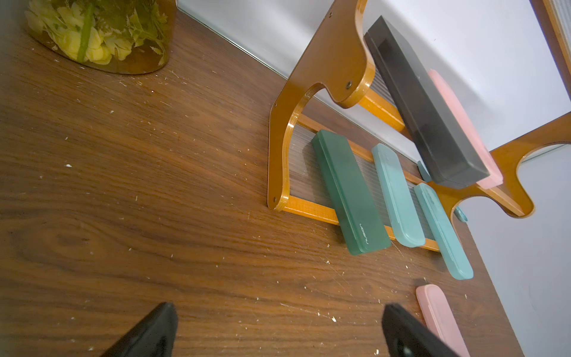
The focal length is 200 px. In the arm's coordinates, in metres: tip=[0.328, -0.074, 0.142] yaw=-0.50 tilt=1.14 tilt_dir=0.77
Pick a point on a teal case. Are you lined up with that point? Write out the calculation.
Teal case: at (361, 225)
Going straight down, the gripper lands at: (212, 320)
Gap right in the picture ≈ 0.170 m
Gap up in the picture ≈ 0.109 m
Picture right, in the arm's axes = (cos(yaw), sin(yaw)) = (cos(-0.50), sin(-0.50)) = (0.878, -0.479)
Picture up, in the arm's axes = (-sin(yaw), cos(yaw)) = (0.479, 0.878)
Move = gap right × picture right + gap up × picture up = 0.170 × (0.878, -0.479) + 0.109 × (0.479, 0.878) = (0.201, 0.014) m
New position = tip + move = (0.328, -0.074) + (0.201, 0.014) = (0.529, -0.060) m
Distance to move = √(0.201² + 0.014²) = 0.201 m
Lined up (within 0.02 m)? 0.201 ≥ 0.02, so no
